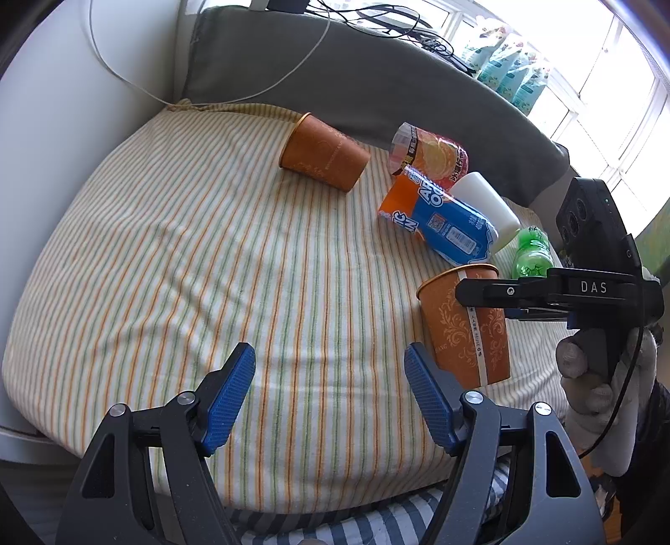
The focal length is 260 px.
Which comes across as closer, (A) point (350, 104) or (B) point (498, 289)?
(B) point (498, 289)

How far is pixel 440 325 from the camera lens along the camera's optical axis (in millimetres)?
170

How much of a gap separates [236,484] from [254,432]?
0.038m

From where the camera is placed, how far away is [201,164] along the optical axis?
246 millimetres

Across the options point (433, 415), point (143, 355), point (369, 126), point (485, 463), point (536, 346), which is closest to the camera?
point (485, 463)

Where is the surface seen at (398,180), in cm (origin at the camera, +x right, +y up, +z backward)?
(6.6, 9.5, -23.0)

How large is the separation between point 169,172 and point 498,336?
34.1cm

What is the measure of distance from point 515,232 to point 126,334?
1.335 feet

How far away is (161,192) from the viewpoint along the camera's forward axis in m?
0.210

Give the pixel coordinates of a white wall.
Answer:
[84, 146]

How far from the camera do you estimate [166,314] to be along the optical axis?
0.151 m

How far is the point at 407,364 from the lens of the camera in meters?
0.112

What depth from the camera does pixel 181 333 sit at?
14.8cm

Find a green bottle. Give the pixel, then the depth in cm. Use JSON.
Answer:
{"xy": [532, 251], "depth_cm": 25.3}

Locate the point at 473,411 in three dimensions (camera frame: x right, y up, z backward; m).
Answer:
(0.045, -0.041, -0.063)

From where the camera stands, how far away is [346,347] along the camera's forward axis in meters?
0.178

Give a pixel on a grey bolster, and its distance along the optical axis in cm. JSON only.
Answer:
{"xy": [377, 84], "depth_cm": 33.5}

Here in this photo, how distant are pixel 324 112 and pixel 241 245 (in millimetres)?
319

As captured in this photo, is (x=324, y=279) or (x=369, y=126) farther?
(x=369, y=126)

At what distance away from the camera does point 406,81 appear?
0.327m
